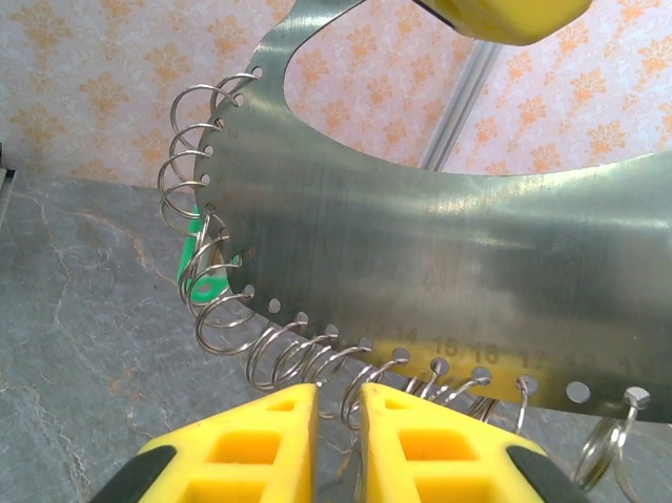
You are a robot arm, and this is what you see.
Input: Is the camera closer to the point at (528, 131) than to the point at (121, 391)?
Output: Nope
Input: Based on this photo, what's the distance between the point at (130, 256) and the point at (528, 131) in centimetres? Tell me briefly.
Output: 66.6 centimetres
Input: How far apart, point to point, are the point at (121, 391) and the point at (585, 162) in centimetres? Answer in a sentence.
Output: I'd say 68.8 centimetres.
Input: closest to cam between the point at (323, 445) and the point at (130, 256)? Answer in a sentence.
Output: The closer one is the point at (323, 445).
